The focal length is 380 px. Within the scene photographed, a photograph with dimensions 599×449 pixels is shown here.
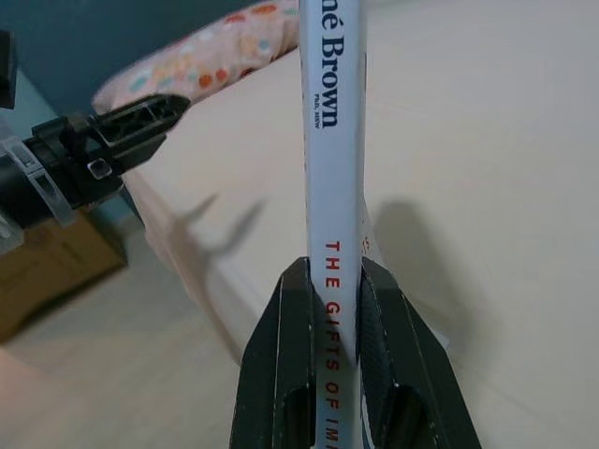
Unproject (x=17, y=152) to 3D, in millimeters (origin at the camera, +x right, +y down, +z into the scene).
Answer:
(-164, -40, 218)

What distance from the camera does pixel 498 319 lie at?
189 mm

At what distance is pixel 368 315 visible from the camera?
85 millimetres

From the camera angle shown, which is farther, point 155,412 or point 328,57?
point 155,412

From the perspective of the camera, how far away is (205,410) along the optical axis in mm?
815

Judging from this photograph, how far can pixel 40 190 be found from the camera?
223mm

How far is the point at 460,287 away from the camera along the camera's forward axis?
0.702 ft

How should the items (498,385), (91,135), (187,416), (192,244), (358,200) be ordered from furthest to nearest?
1. (187,416)
2. (192,244)
3. (91,135)
4. (498,385)
5. (358,200)

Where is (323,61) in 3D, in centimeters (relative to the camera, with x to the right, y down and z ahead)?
(0.5, -3.3, 7.8)

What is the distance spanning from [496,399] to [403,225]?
13.8 centimetres

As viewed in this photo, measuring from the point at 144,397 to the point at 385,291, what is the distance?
3.208 ft

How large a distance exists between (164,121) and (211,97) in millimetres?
640

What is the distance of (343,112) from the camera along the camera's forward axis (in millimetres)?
80

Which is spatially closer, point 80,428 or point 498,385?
point 498,385

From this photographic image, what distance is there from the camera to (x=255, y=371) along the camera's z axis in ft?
0.222

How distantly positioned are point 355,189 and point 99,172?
0.699 feet

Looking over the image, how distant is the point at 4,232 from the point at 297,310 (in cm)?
22.1

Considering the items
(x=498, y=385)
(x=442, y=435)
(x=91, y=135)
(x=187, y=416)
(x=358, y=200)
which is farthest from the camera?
(x=187, y=416)

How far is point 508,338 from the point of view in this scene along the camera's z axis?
7.02 inches

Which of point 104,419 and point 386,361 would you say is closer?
point 386,361

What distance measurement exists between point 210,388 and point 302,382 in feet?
2.877

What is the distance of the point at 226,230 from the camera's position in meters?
0.357

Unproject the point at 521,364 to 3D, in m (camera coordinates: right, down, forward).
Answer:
(0.098, 0.063, 0.166)
